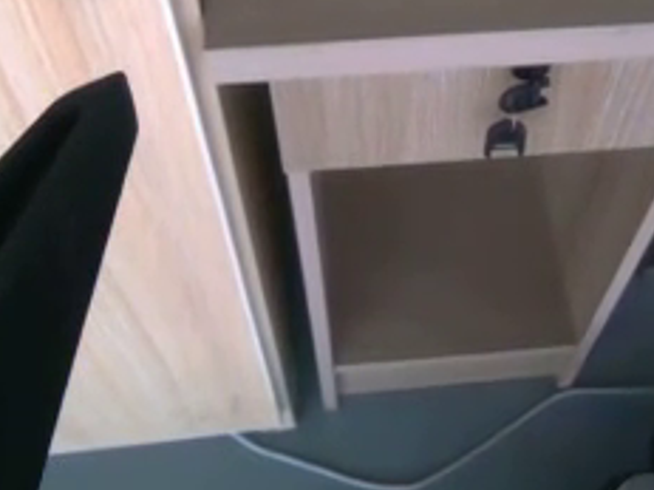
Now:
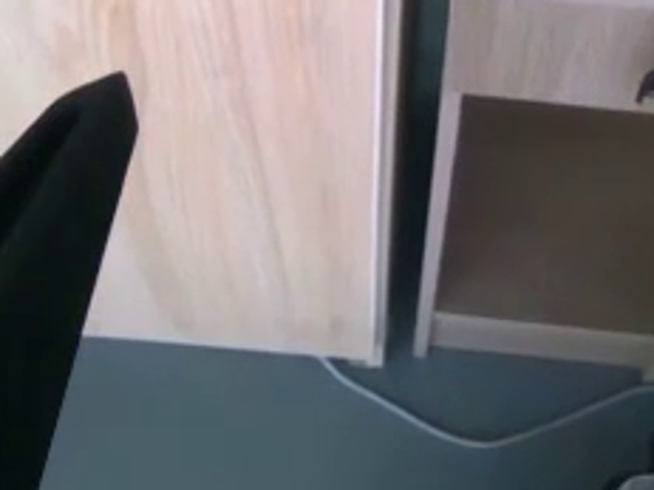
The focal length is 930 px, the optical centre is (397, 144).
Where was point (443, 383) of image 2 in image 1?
[360, 432]
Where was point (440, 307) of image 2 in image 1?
[340, 362]
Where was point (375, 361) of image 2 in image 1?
[285, 425]
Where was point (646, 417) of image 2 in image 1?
[570, 422]
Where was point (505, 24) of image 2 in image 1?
[334, 103]
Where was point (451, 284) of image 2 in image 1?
[346, 339]
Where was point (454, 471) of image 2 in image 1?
out of view
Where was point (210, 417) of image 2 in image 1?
out of view
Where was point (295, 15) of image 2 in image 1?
hidden
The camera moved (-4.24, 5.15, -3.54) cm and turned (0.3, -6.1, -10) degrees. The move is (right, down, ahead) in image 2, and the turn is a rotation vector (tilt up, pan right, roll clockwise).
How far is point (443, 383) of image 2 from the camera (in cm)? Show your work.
Same point in image 1: (360, 432)
Lens distortion: small
Without the rotation = (360, 432) rotated by (-0.3, 6.1, 10) degrees = (409, 435)
Disparity in y = 435 - 383 = 52 px
Pixels from centre = 435 - 144 = 291 px
Depth = (focal length * move down - pixels from centre * move ahead) / disparity = (930 * 5.15 - 291 * (-3.54)) / 52 = (4789.5 - (-1030.14)) / 52 = 5819.64 / 52 = 111.9 cm
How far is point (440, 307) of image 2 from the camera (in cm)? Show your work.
Same point in image 1: (340, 362)
Lens distortion: small
Without the rotation = (340, 362) rotated by (-0.3, 6.1, 10) degrees = (401, 362)
Disparity in y = 362 - 307 = 55 px
Pixels from centre = 362 - 144 = 218 px
Depth = (focal length * move down - pixels from centre * move ahead) / disparity = (930 * 5.15 - 218 * (-3.54)) / 55 = (4789.5 - (-771.72)) / 55 = 5561.22 / 55 = 101.1 cm
